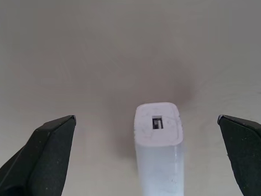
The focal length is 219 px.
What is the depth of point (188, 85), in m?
0.126
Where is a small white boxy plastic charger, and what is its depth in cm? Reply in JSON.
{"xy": [159, 160], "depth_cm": 10.4}
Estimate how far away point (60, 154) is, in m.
0.082
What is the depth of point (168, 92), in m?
0.128
